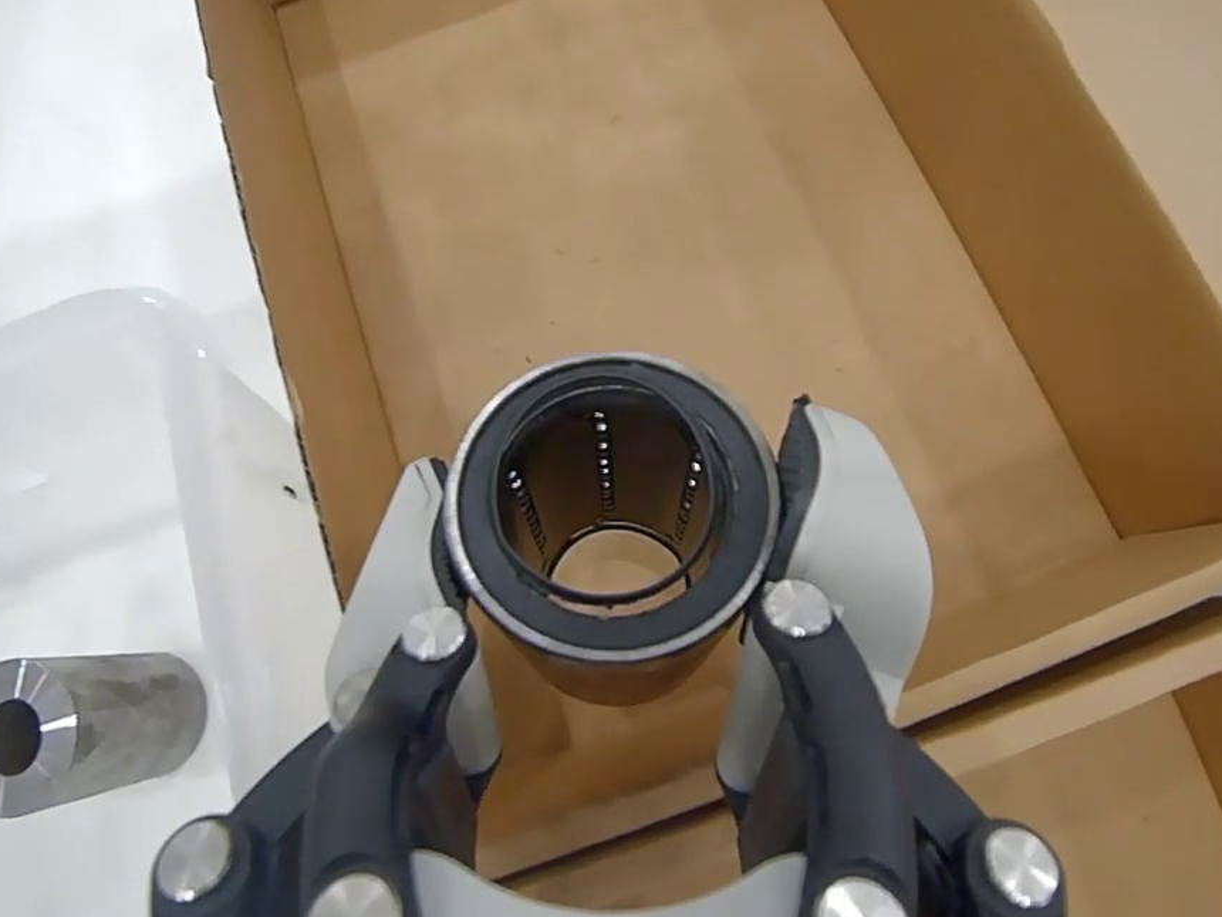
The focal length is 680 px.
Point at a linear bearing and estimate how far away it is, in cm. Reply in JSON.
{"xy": [618, 630], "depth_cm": 9.7}
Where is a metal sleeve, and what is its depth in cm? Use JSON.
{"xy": [73, 732], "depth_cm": 15.5}
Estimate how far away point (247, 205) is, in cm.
16.9
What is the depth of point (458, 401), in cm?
21.8
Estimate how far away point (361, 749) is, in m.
0.074
